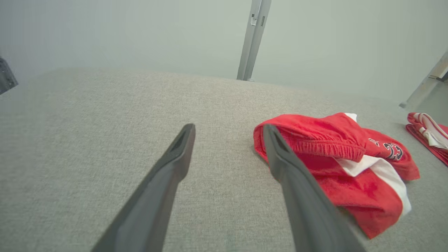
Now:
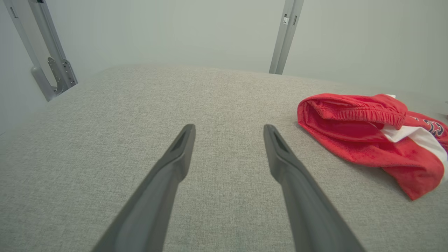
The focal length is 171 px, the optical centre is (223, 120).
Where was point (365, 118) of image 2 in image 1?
[323, 153]
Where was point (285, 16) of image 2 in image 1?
[253, 16]
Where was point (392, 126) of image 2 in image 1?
[352, 160]
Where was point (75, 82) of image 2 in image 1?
[15, 84]
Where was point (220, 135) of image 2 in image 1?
hidden
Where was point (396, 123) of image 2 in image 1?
[355, 157]
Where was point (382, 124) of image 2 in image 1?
[341, 158]
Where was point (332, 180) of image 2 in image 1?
[287, 222]
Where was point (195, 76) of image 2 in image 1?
[145, 86]
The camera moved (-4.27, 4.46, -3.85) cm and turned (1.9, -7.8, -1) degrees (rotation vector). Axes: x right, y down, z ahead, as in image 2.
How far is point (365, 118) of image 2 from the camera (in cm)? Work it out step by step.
Match in image 1: (323, 153)
Lens distortion: small
Without the rotation = (323, 153) rotated by (-1.9, 7.8, 1) degrees = (357, 165)
Parallax in y = 165 - 118 = 47 px
Pixels from centre = 165 - 120 = 45 px
Depth = (focal length × move down - pixels from centre × move ahead) / parallax = (171 × 4.46 - 45 × (-3.85)) / 47 = (762.66 - (-173.25)) / 47 = 935.91 / 47 = 19.9 cm
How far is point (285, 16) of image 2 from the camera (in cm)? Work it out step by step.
Match in image 1: (253, 16)
Lens distortion: small
Without the rotation = (253, 16) rotated by (-1.9, 7.8, 1) degrees = (279, 21)
Parallax in x = 279 - 285 = -6 px, too small to triangulate
Estimated depth ≈ 66.0 cm
